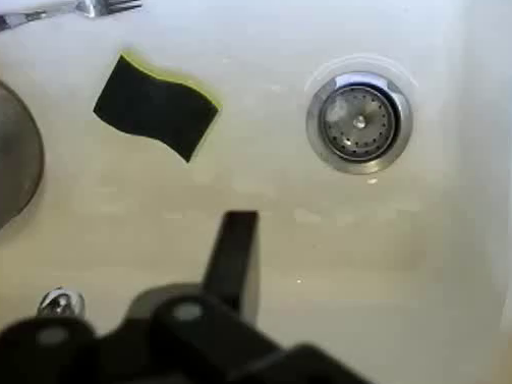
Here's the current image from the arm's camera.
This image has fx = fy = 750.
> If the robot pushed the fork @ <95, 3> sideways toward the drain @ <359, 122>, would it push to the left or right, as seen by the camera?
right
> Shifting the sponge @ <157, 104> which way, left or right in the camera view, would widen the horizontal gap between it and the drain @ <359, 122>?
left
